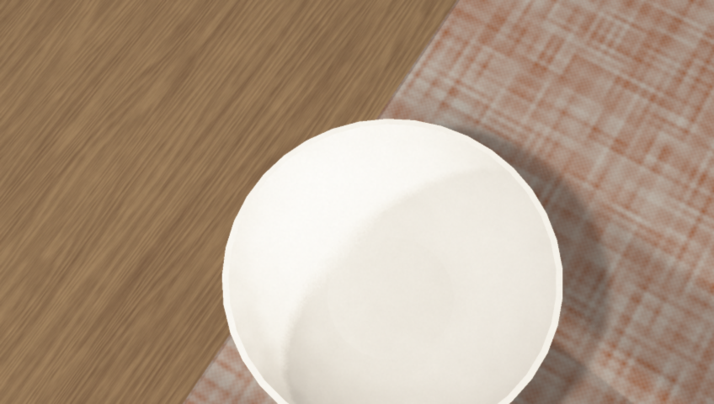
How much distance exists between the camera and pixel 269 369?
1.398 ft

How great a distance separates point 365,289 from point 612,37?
21.2 cm

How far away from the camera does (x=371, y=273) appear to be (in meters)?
0.48

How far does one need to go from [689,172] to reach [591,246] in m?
0.07

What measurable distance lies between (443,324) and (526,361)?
58mm

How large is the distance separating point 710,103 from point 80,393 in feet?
2.98

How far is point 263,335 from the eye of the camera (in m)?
0.44

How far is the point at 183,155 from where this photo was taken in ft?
4.19

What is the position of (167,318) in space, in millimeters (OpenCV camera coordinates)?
(-252, 155, 1193)

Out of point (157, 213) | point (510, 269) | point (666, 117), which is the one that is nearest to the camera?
point (510, 269)

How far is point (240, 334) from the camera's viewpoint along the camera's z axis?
1.386ft

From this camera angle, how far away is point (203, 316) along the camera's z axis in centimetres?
119.3

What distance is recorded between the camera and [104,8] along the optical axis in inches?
53.85

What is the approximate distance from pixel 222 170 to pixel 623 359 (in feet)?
2.88

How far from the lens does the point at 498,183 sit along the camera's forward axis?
17.97 inches

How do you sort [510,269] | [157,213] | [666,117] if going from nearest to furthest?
1. [510,269]
2. [666,117]
3. [157,213]

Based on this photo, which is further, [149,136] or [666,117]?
[149,136]

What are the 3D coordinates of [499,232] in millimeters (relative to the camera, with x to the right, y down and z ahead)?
(74, 16, 464)

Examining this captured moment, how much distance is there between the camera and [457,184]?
18.56 inches

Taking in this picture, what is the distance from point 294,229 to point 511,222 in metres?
0.11

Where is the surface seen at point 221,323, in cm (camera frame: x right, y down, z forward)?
(-17.9, 16.1, 118.9)

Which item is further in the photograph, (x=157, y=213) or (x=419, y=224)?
(x=157, y=213)

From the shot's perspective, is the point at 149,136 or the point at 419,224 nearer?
the point at 419,224
